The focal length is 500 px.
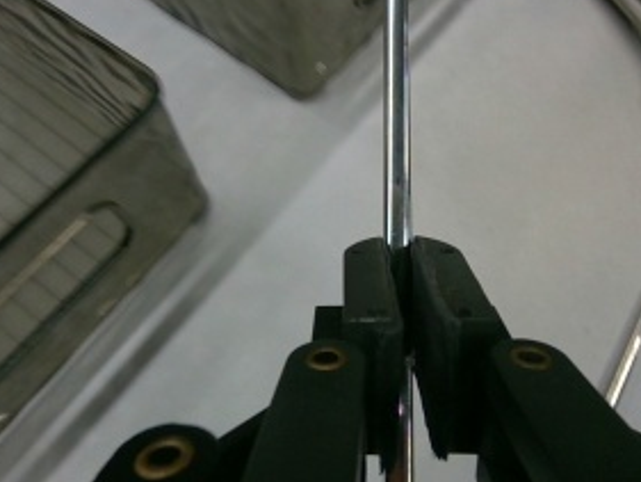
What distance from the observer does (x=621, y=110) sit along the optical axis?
0.228m

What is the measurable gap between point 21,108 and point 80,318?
0.113m

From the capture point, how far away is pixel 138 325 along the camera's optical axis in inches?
7.82

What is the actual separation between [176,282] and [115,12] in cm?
14.7

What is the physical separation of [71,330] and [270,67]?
0.136m

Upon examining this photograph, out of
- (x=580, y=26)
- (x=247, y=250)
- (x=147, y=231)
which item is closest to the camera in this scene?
(x=147, y=231)

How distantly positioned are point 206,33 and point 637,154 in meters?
0.212

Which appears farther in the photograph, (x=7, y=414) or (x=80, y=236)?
(x=7, y=414)

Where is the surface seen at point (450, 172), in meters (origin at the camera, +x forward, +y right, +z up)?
(0.219, 0.059, 0.031)

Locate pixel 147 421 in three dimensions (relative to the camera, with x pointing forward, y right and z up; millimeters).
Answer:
(186, -63, -66)

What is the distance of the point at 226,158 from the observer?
22.4cm

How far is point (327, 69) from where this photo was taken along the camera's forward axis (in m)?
0.224

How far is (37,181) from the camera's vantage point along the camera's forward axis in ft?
0.722

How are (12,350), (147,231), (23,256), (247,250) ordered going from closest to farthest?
(23,256)
(12,350)
(147,231)
(247,250)

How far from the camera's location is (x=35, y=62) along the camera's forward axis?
230 mm

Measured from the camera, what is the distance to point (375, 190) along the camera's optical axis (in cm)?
21.7

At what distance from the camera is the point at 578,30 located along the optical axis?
0.807 feet

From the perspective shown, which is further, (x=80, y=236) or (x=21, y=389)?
(x=21, y=389)

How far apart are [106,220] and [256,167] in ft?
0.257

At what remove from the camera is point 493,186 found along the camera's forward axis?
21.6 cm

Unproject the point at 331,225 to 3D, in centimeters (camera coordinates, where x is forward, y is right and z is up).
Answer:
(21.2, 0.5, 0.7)
